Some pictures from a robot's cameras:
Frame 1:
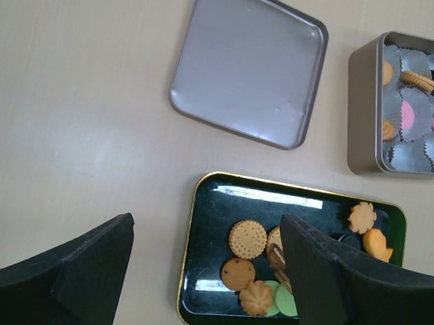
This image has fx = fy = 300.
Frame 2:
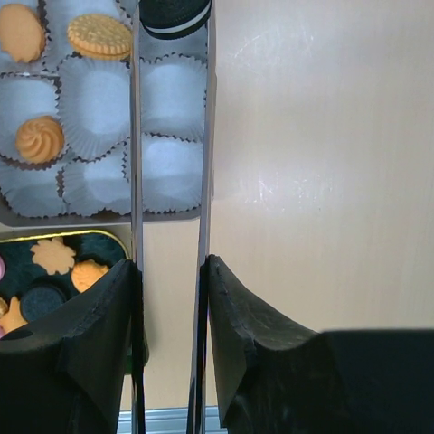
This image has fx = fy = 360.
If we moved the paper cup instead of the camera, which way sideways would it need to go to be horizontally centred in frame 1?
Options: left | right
left
